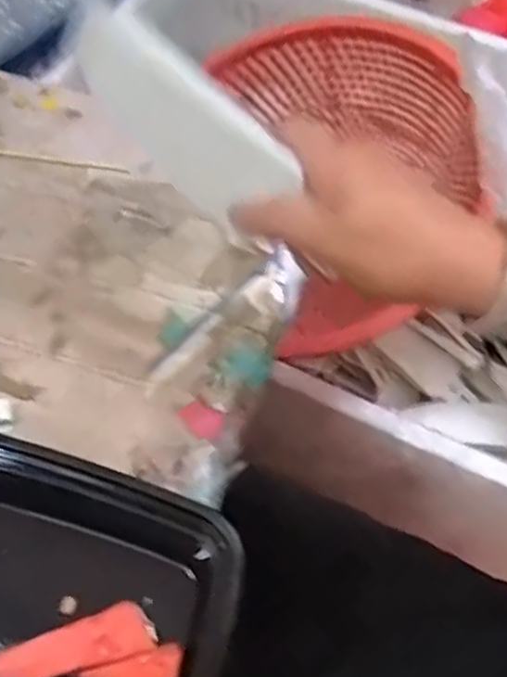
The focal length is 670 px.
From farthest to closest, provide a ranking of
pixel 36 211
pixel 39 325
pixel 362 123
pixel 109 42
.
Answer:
pixel 362 123
pixel 36 211
pixel 39 325
pixel 109 42

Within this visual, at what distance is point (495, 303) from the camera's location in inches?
11.76

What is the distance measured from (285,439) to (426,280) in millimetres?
452

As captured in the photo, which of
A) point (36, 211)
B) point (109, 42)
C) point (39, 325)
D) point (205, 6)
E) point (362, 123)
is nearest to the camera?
point (109, 42)

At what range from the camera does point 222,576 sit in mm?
306

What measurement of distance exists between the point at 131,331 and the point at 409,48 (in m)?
0.48

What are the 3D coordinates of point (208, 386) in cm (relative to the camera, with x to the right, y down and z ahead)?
(-2.7, 2.9, 40.2)

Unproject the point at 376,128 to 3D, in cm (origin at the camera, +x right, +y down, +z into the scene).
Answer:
(14.7, -25.0, 81.6)

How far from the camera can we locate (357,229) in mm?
308

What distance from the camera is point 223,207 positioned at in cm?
34.1

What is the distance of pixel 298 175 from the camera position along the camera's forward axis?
322 mm

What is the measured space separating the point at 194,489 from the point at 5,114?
1.102 feet

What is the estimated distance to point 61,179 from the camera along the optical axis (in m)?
0.49

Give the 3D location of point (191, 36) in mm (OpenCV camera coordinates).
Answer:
(-105, -508, 1153)

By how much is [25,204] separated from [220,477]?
242 millimetres

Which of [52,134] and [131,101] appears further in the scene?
[52,134]

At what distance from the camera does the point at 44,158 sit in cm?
49.7

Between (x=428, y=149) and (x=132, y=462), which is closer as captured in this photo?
(x=132, y=462)

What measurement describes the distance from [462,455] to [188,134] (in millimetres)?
437

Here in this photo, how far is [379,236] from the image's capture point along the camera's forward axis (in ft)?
1.00

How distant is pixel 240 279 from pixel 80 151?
0.546 ft

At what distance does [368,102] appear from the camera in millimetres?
797

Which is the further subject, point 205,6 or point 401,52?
point 205,6
